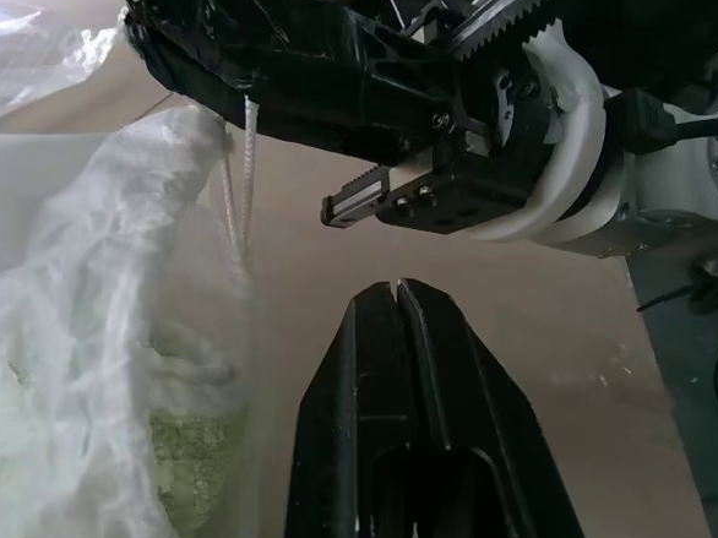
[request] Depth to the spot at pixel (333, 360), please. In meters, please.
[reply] 0.072m
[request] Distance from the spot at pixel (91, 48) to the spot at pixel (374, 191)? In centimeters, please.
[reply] 36.4cm
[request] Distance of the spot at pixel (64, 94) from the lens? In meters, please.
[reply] 0.338m
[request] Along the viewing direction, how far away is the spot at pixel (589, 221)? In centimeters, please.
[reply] 14.5cm
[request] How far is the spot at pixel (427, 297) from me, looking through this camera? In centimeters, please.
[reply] 8.5cm
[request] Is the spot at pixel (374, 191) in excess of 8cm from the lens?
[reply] Yes
